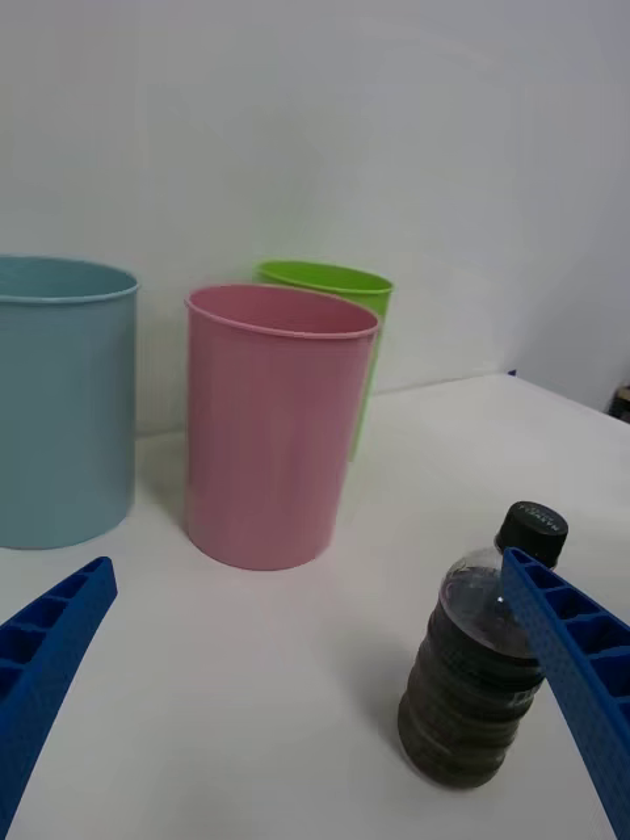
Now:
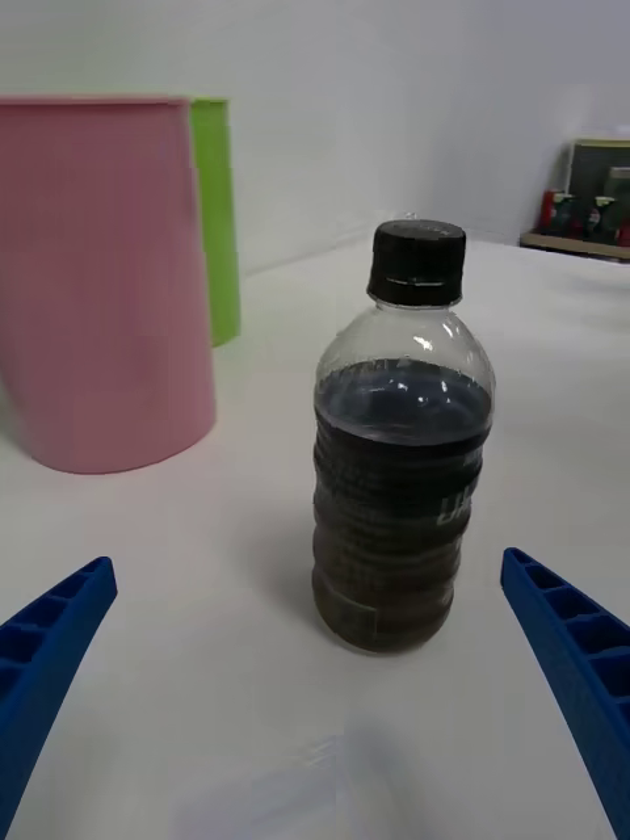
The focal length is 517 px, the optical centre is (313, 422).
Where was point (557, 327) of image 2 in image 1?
out of view
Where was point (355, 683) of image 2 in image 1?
[421, 804]
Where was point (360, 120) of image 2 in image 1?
[489, 282]
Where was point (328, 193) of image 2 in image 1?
[448, 337]
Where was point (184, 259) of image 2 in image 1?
[346, 429]
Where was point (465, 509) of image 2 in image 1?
[528, 701]
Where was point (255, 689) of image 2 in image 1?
[348, 786]
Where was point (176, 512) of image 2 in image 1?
[297, 619]
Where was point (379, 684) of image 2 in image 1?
[439, 811]
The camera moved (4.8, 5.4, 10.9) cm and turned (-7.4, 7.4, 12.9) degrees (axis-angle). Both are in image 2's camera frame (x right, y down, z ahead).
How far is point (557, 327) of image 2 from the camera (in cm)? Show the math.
Match in image 1: out of view, so can't triangulate
Estimated depth ≈ 57.8 cm
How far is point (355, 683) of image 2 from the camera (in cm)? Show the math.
Match in image 1: (421, 804)
Lens distortion: small
With the camera's turn undone = (421, 804) rotated by (7.4, -7.4, -12.9) degrees = (414, 679)
Shift in x = 414 - 355 = 59 px
Pixels from centre = 414 - 313 = 101 px
Depth = (focal length * move right - pixels from centre * move ahead) / shift = (517 * 4.8 - 101 * 10.9) / 59 = (2481.6 - 1100.9) / 59 = 1380.7 / 59 = 23.4 cm
